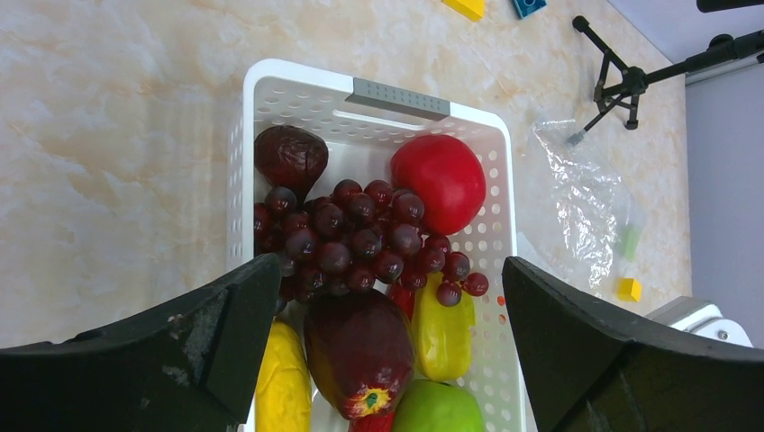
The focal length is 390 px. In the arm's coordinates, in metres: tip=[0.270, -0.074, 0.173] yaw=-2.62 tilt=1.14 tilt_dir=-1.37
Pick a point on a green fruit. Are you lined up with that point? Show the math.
Green fruit: pixel (439, 409)
Spot straight below the gripper: (288, 271)
Offset right in the image ≈ 0.112 m
Offset up in the image ≈ -0.096 m
Image right, in the arm's axes = (cos(yaw), sin(yaw)) = (cos(-2.62), sin(-2.62)) = (-0.867, -0.498)
Image up, in the arm's axes = (-sin(yaw), cos(yaw)) = (0.498, -0.867)
Move = offset right × image right + offset up × image up = 0.112 × (-0.867, -0.498) + (-0.096) × (0.498, -0.867) = (-0.145, 0.027) m
New position = tip + move = (0.270, -0.074) + (-0.145, 0.027) = (0.125, -0.047) m
Distance to move = √((-0.145)² + 0.027²) = 0.147 m
Lined up (within 0.02 m)? 0.147 ≥ 0.02, so no
